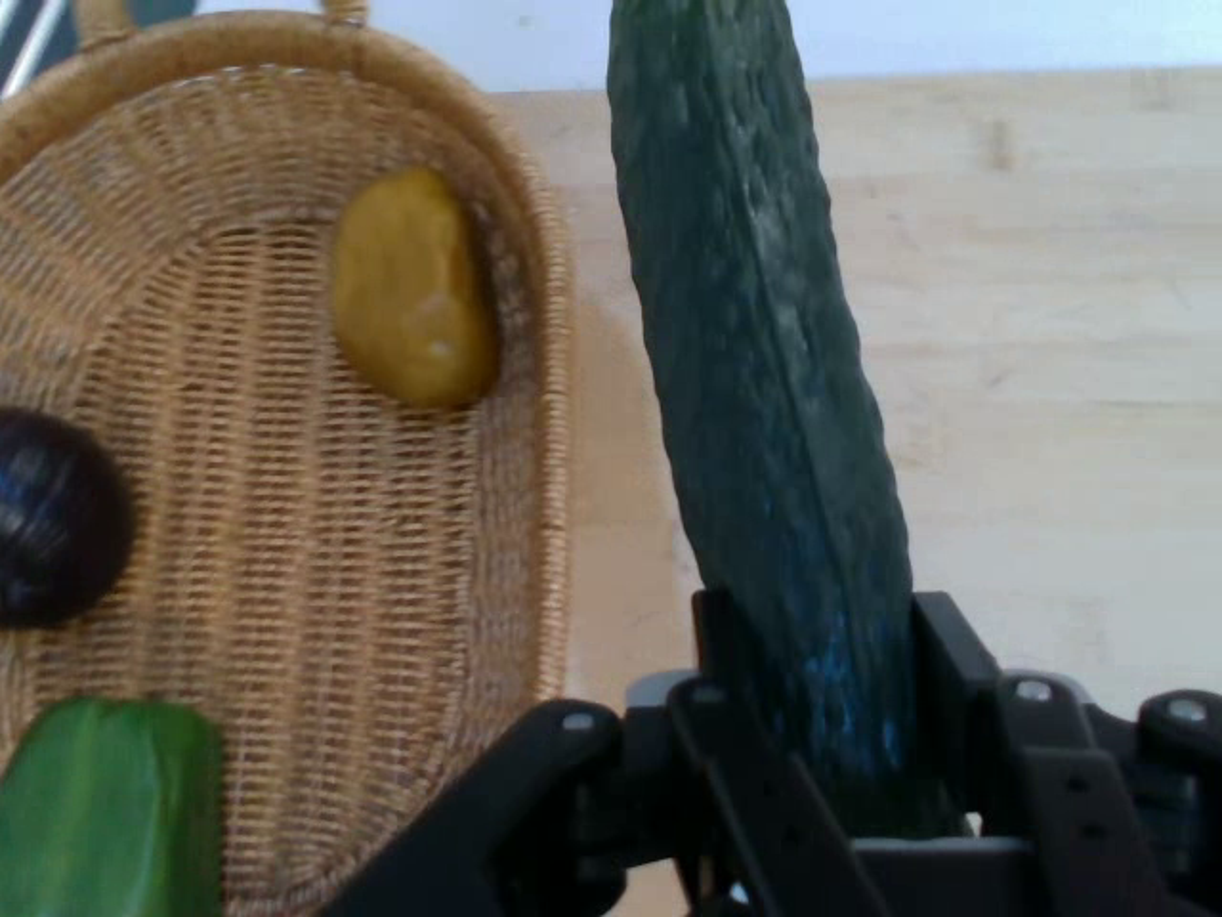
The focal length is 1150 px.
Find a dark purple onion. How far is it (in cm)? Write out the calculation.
Position in the image: (65, 501)
Opposite edges: (67, 425), (67, 618)
Span in the image = 618 - 425 = 193 px
Real span ≈ 6.8 cm
Distance from the camera = focal length × real span / span in the image = 1150 × 6.8 / 193 = 40.5 cm
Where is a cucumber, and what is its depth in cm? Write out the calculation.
Position in the image: (791, 511)
Opposite edges: (665, 443), (873, 395)
Span in the image = √((873 - 665)² + (443 - 395)²) = 213 px
Real span ≈ 3.3 cm
Distance from the camera = focal length × real span / span in the image = 1150 × 3.3 / 213 = 17.8 cm
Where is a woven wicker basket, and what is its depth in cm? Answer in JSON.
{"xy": [340, 583], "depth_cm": 43.3}
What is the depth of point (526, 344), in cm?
42.5
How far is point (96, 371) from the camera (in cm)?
46.9
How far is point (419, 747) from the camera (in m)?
0.41
